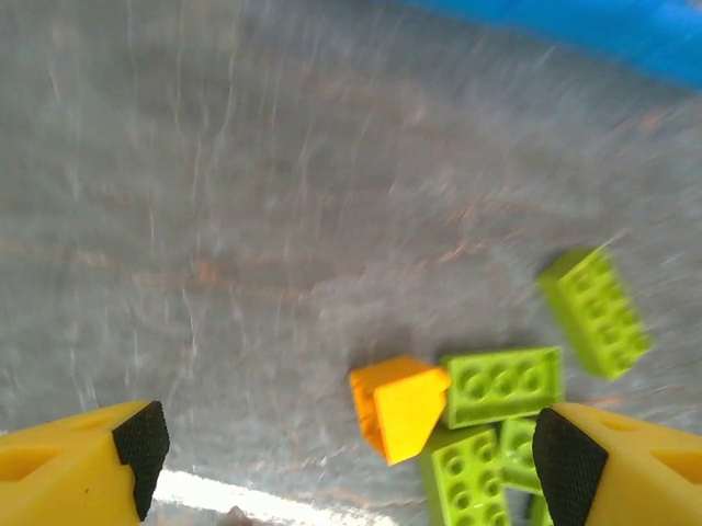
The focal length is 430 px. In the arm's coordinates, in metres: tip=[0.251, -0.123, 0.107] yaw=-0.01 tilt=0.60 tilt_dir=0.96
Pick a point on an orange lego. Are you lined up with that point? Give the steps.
Orange lego: pixel (398, 391)
Where the gripper would land if it went straight down: (272, 352)
Error right in the picture ≈ 0.044 m
Error up in the picture ≈ -0.014 m
Picture right, in the arm's axes = (cos(yaw), sin(yaw)) = (cos(-0.01), sin(-0.01)) = (1.000, -0.010)
Picture up, in the arm's axes = (-sin(yaw), cos(yaw)) = (0.010, 1.000)
Move = error right × picture right + error up × picture up = 0.044 × (1.000, -0.010) + (-0.014) × (0.010, 1.000) = (0.044, -0.014) m
New position = tip + move = (0.251, -0.123) + (0.044, -0.014) = (0.295, -0.137) m
Distance to move = √(0.044² + (-0.014)²) = 0.046 m
Lined up (within 0.02 m)? 0.046 ≥ 0.02, so no
